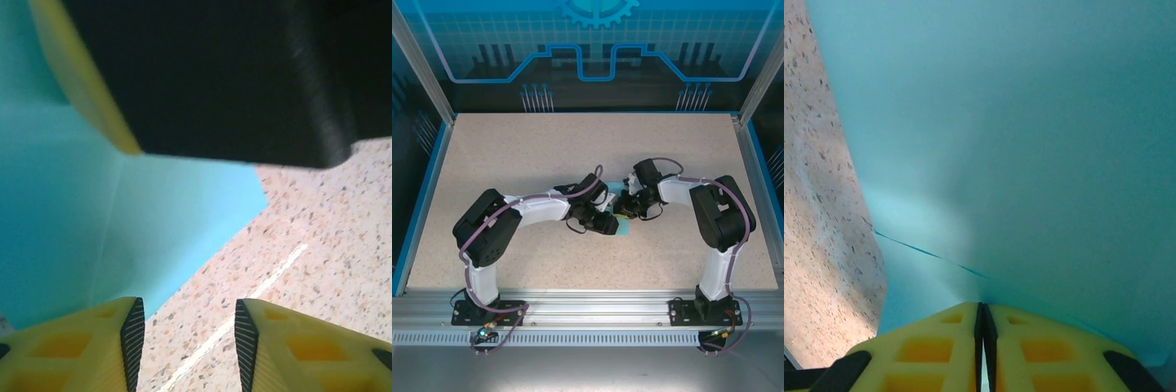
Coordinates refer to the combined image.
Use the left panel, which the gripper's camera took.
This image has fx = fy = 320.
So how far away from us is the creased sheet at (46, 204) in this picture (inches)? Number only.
3.5
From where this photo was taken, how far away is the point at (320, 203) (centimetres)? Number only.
15.2
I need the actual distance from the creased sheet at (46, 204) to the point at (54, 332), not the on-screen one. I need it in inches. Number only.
1.4
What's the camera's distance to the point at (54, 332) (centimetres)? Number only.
6.7
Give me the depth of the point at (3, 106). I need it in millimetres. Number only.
79
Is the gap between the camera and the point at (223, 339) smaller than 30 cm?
yes
